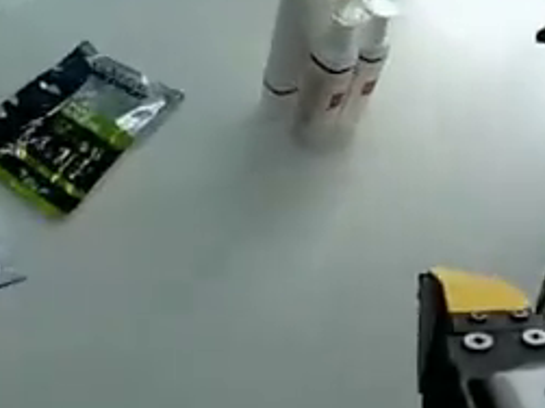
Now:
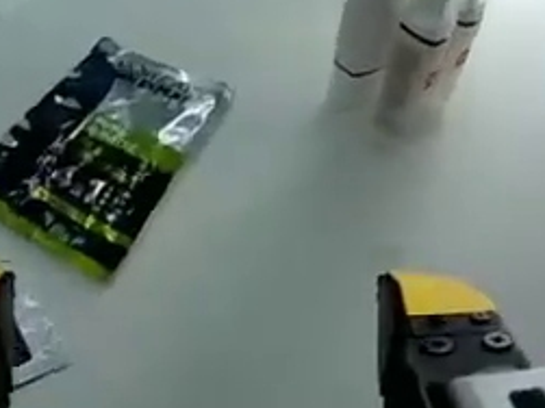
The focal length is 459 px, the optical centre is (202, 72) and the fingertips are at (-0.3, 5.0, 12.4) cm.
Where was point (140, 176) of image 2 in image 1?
[98, 149]
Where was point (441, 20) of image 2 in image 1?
[344, 55]
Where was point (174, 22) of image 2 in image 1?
[149, 33]
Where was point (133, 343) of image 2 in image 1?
[77, 271]
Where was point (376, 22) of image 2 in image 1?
[295, 52]
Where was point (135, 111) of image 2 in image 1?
[101, 101]
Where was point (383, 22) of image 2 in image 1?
[300, 53]
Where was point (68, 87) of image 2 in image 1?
[52, 77]
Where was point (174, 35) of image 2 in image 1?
[146, 44]
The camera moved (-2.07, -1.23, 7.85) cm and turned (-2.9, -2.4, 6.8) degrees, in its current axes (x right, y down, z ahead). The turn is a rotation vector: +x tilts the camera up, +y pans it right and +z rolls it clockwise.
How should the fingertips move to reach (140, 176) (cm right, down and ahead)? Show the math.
In image 1: (98, 149)
Lens distortion: small
Without the rotation = (98, 149) rotated by (2.9, 2.4, -6.8) degrees = (127, 135)
Disparity in y = 135 - 176 = -41 px
Pixels from centre = 135 - 72 = 63 px
Depth = (focal length · move down - pixels from centre · move ahead) / disparity = (459 · (-1.23) - 63 · 7.85) / (-41) = (-564.57 - 494.55) / (-41) = -1059.12 / (-41) = 25.8 cm
Right of the camera ≈ -3.6 cm
Down from the camera ≈ 6.0 cm
From the fingertips = (right, down, depth) - fingertips = (-3.6, 6.0, 25.8) - (-0.3, 5.0, 12.4) = (-3.3, 1.0, 13.4) cm
If I closed now, would that point be between the fingertips? no
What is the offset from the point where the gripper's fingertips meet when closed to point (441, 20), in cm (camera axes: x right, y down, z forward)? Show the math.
In image 1: (344, 55)
Lens distortion: too large to triangulate
Depth by eye ≈ 21.9 cm
Right of the camera ≈ 12.7 cm
Down from the camera ≈ -2.8 cm
From the fingertips = (right, down, depth) - fingertips = (12.7, -2.8, 21.9) - (-0.3, 5.0, 12.4) = (13.0, -7.8, 9.5) cm
If I closed now, would that point be between the fingertips? no
